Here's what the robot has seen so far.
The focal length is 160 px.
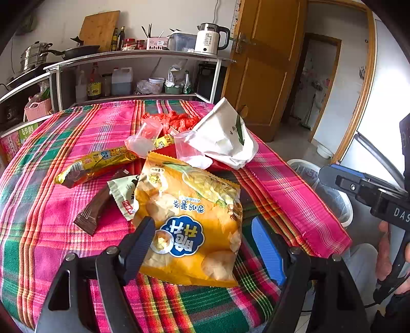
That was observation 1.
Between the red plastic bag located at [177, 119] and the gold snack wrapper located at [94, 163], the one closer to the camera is the gold snack wrapper.
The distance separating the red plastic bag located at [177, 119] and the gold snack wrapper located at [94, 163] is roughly 14.4 cm.
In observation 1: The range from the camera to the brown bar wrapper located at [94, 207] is 12.8 cm.
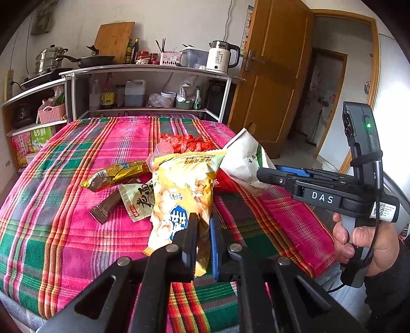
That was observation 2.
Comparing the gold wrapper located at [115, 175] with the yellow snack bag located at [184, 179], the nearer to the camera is the yellow snack bag.
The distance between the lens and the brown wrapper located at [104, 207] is 17.1 cm.
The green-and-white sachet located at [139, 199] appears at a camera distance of 19.3 cm.
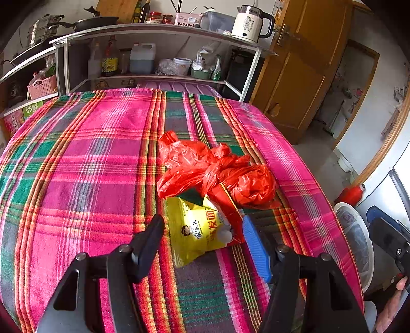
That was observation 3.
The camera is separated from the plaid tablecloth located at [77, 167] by 14.0 cm.
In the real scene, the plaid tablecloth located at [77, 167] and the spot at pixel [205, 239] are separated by 16.1 cm, point to point.
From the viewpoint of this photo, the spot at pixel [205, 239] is 10.6 cm away.
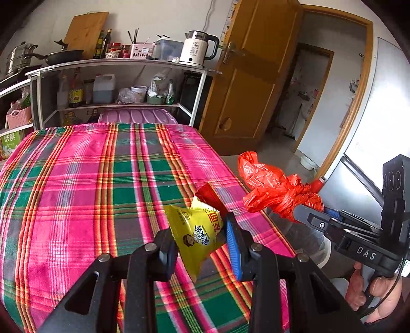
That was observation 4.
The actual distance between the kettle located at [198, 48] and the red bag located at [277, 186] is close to 90.4 cm.
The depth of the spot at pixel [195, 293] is 14.0 cm.
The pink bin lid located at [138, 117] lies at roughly 95.8 cm from the camera.
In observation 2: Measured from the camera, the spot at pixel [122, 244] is 14.5 cm away.
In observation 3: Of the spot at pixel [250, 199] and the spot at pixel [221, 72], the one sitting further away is the spot at pixel [221, 72].
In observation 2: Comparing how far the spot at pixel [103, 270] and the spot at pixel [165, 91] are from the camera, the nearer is the spot at pixel [103, 270].
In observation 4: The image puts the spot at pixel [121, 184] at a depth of 23.9 cm.
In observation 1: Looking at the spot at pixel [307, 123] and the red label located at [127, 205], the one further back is the spot at pixel [307, 123].
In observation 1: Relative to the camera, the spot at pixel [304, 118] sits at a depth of 291.6 cm.
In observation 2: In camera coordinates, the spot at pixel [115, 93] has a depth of 94.3 cm.
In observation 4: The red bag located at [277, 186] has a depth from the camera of 16.0 cm.
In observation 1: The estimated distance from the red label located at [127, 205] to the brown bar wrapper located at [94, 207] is 3.8 cm.
